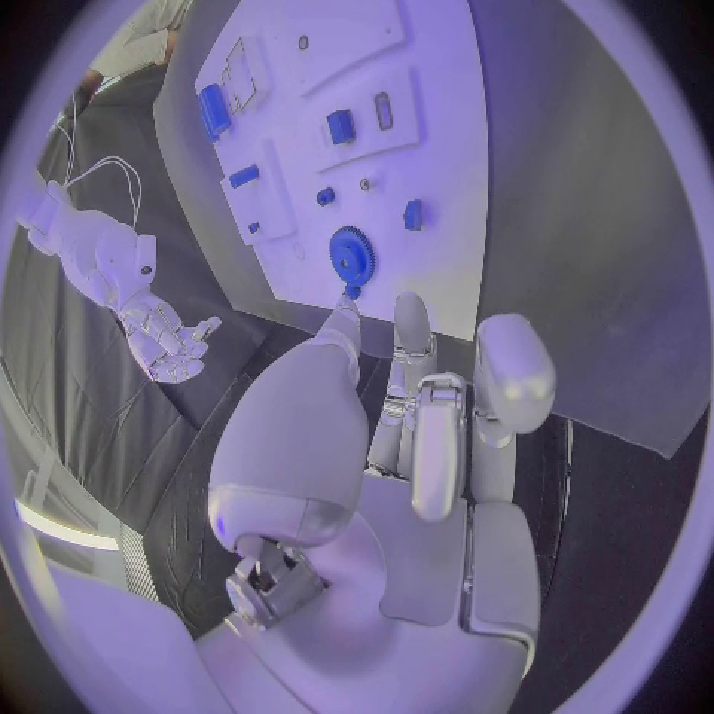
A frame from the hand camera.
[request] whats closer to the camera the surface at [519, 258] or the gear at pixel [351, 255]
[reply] The surface at [519, 258].
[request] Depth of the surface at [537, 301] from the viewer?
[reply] 0.14 meters.
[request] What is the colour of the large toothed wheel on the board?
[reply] The large toothed wheel is blue.
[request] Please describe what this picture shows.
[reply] The picture shows a fisheye view along a robotic hand reaching towards a pale board that holds several small parts, with a second robotic hand resting on dark fabric to the left.
